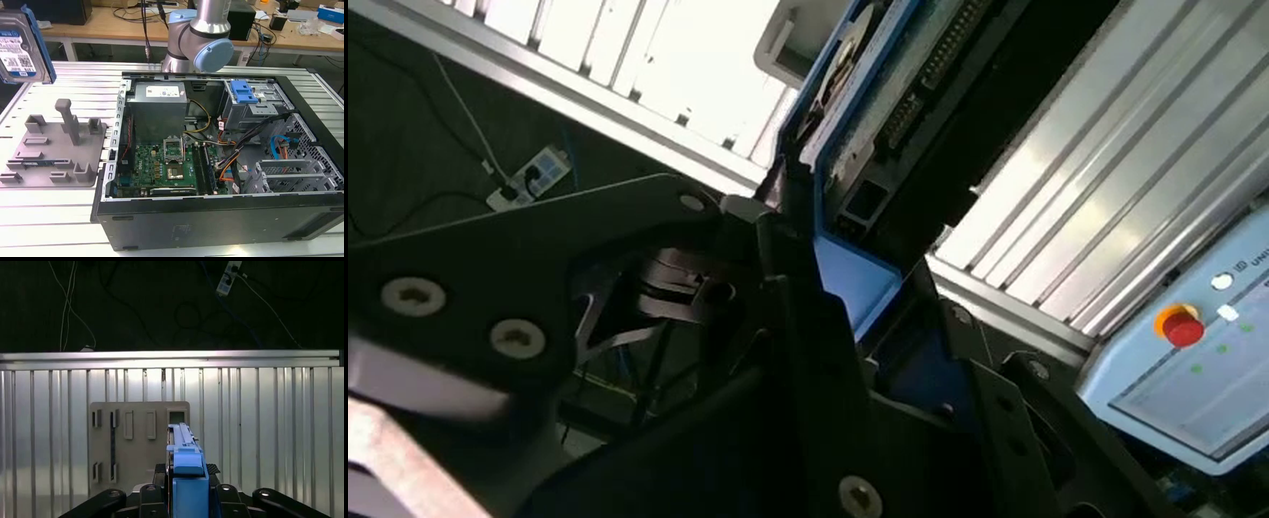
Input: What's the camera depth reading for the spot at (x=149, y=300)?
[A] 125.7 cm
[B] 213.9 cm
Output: A
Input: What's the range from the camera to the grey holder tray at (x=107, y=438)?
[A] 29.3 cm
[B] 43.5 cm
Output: B
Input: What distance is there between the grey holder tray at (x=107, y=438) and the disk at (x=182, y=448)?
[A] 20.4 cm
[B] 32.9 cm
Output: B
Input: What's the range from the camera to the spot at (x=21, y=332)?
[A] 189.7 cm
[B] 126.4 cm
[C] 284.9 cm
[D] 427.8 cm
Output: B
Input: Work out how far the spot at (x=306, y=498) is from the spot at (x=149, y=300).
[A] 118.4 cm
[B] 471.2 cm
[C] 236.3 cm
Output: A
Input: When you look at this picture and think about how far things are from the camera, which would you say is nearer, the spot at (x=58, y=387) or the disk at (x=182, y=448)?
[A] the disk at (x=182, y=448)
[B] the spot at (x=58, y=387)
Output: A
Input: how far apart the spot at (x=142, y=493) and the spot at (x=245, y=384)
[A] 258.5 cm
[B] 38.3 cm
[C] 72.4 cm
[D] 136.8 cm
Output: B
